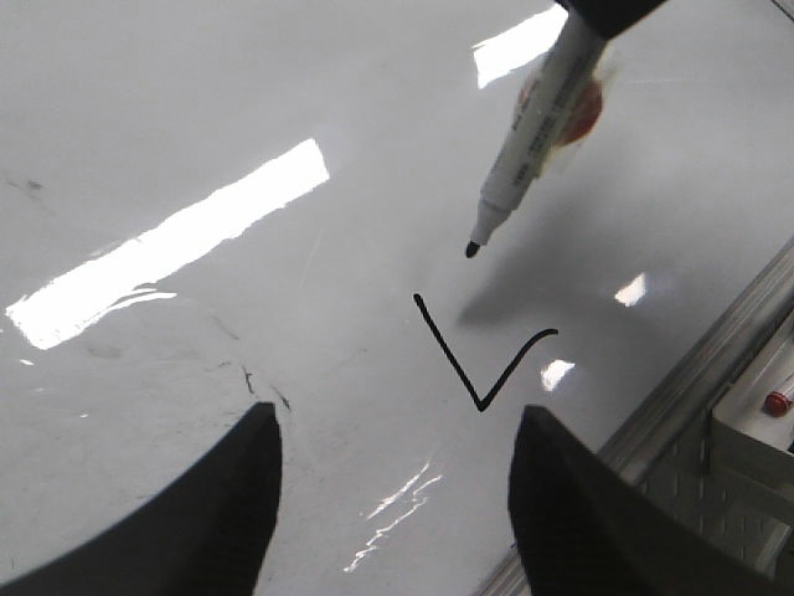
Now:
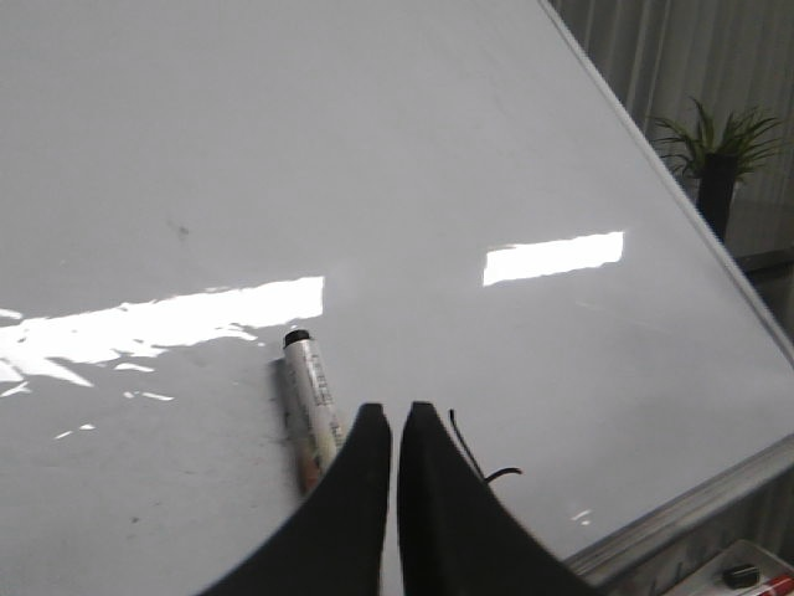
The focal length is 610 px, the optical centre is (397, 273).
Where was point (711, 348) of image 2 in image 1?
[755, 87]
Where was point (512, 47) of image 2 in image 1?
out of view
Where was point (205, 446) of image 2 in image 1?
[162, 446]
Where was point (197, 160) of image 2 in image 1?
[22, 79]
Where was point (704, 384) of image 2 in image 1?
[755, 135]
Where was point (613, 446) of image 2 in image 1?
[665, 253]
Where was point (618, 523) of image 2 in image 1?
[691, 341]
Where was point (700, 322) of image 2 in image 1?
[735, 58]
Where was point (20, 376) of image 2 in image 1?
out of view
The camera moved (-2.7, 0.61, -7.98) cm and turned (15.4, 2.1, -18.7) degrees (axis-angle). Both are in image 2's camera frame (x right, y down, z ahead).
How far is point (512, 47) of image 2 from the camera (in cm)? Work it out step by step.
Match in image 1: out of view, so can't triangulate
Depth by eye: about 58.3 cm
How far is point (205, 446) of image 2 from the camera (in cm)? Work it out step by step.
Match in image 1: (162, 446)
Lens distortion: small
Without the rotation = (162, 446) rotated by (-15.4, -2.1, 18.7) degrees = (33, 540)
Parallax in x = 33 - 205 = -172 px
Pixels from centre = 33 - 397 = -364 px
Depth = (focal length * move right - pixels from centre * move ahead) / parallax = (610 * (-2.7) - (-364) * (-7.98)) / (-172) = (-1647 - 2904.72) / (-172) = -4551.72 / (-172) = 26.5 cm
